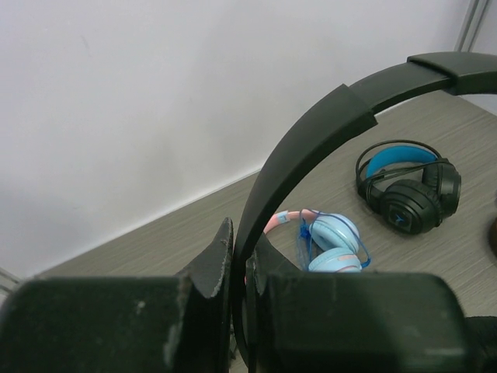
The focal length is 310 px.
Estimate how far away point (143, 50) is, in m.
0.476
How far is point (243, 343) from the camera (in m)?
0.114
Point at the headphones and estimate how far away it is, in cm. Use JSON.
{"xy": [413, 206], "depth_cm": 49.9}
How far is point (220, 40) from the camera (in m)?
0.516
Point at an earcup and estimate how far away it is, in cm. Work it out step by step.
Pixel: (338, 259)
Endpoints: (314, 260), (359, 260)
Span in the image = 359 − 314 = 45 px
True span ≈ 7.3 cm
Distance from the camera = focal length × true span ÷ span in the image = 310 × 7.3 ÷ 45 = 50.3 cm
